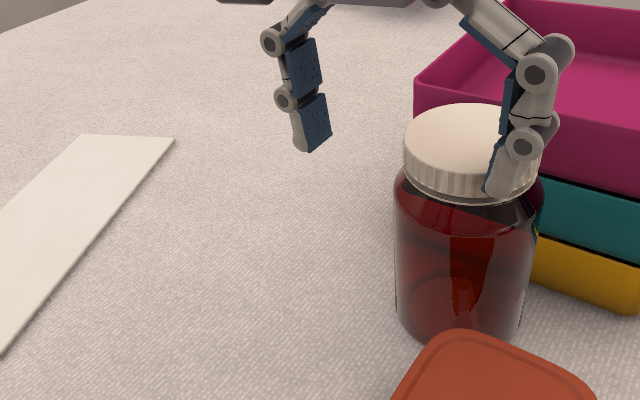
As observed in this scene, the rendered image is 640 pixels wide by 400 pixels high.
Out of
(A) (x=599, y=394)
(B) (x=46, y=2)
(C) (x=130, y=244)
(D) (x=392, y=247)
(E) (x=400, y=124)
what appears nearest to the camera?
(A) (x=599, y=394)

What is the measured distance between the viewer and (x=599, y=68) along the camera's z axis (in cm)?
43.3

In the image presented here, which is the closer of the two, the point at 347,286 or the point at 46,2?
the point at 347,286

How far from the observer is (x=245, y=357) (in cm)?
35.8

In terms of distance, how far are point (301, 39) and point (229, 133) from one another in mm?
323

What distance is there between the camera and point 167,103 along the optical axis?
26.25 inches

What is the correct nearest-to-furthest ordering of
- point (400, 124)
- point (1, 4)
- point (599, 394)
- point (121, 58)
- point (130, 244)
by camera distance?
point (599, 394) < point (130, 244) < point (400, 124) < point (121, 58) < point (1, 4)

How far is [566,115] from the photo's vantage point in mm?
305

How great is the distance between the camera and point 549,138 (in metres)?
0.22

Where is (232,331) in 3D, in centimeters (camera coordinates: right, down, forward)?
(-6.1, 9.2, 37.7)

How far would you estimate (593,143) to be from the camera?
304 millimetres

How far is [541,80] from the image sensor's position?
0.20 m

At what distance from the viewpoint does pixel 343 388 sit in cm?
33.3

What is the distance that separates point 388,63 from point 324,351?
447 mm

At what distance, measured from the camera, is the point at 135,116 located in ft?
2.12

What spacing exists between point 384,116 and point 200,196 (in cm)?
22.0

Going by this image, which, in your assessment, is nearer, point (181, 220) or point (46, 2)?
point (181, 220)

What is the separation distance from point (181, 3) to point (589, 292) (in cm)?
86.8

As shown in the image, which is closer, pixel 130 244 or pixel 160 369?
pixel 160 369

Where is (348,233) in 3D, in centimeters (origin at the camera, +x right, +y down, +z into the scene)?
(2.4, 2.8, 44.5)

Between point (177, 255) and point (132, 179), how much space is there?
0.13 m

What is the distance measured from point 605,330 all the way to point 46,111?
658mm

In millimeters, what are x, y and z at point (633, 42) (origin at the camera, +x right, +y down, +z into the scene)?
(247, -124, 424)
